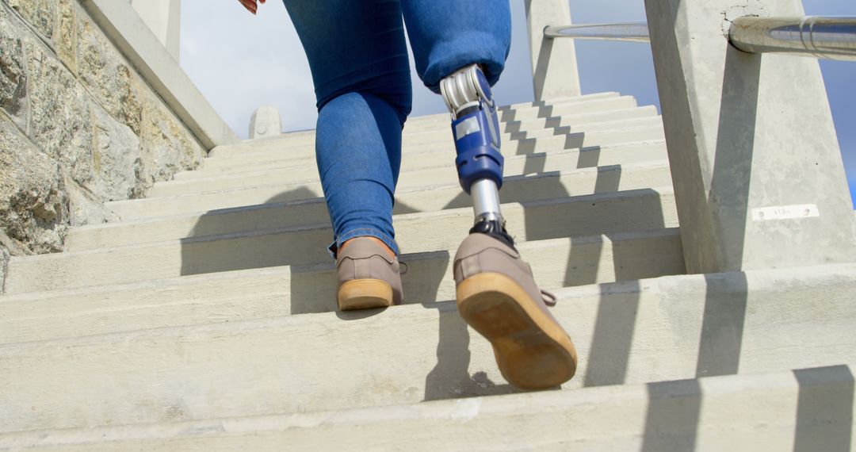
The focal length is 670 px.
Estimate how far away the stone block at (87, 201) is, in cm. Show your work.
Edge pixels: (70, 217), (117, 218)
Actual span ≈ 15.6 cm
Apparent span = sqrt((117 - 70)^2 + (218 - 217)^2) = 47 px
Distance = focal length * actual span / apparent span = 670 * 15.6 / 47 = 222.4 cm
